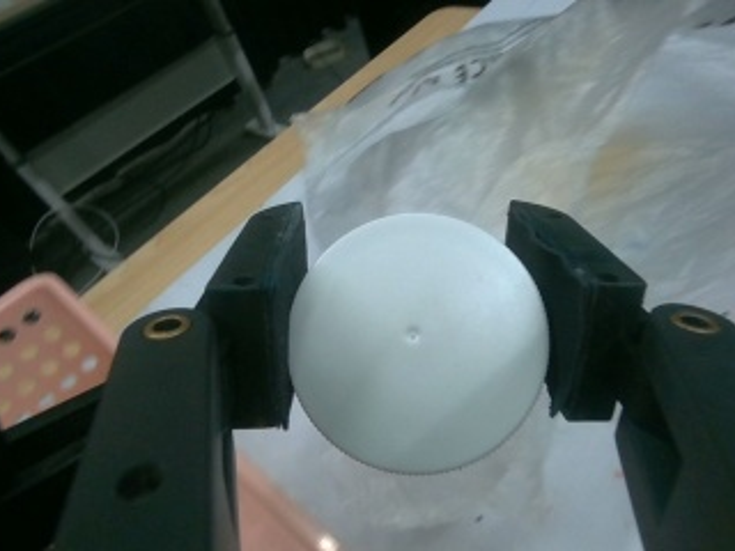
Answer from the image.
the basket @ (19, 354) depth = 11.0 inches
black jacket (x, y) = not in the image
